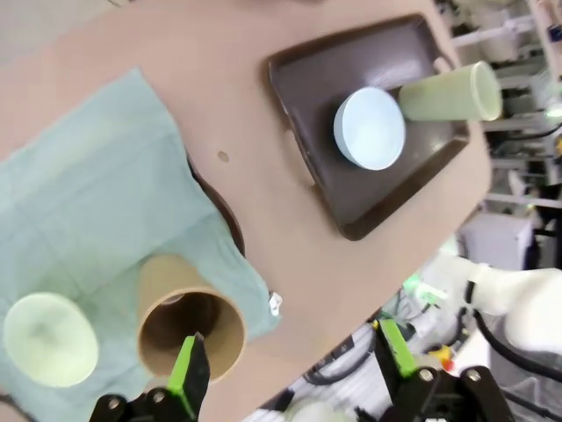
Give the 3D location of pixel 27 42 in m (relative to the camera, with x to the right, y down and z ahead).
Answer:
(-0.279, -0.196, 0.237)

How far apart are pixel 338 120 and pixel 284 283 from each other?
0.241 metres

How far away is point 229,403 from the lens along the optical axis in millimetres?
428

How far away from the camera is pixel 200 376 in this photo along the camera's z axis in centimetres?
11.8

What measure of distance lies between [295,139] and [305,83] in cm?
7.8

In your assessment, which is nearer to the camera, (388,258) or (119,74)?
(119,74)

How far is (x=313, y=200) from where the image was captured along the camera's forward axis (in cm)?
46.6

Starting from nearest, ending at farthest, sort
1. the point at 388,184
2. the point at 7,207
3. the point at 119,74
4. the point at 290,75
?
1. the point at 7,207
2. the point at 119,74
3. the point at 290,75
4. the point at 388,184

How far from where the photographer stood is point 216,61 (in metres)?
0.366

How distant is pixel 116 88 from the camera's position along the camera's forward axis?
0.997 ft

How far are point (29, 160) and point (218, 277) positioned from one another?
25.9 cm

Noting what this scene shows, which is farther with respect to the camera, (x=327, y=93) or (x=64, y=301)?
(x=327, y=93)

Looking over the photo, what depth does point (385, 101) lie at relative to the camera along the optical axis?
1.347 ft

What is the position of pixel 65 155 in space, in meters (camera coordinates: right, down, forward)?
(-0.222, -0.066, 0.279)

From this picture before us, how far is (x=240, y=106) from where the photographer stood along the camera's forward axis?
0.391 m

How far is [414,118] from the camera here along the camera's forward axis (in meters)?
0.470

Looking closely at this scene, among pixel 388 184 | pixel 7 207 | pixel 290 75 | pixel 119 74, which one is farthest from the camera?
pixel 388 184

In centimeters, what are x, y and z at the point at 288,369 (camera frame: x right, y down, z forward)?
(1.9, 24.2, 47.0)

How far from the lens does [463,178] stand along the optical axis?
594 mm

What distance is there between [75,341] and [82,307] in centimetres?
4.1

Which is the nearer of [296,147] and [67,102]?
[67,102]

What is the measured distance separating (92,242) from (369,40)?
477 millimetres

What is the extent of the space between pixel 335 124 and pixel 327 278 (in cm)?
23.8
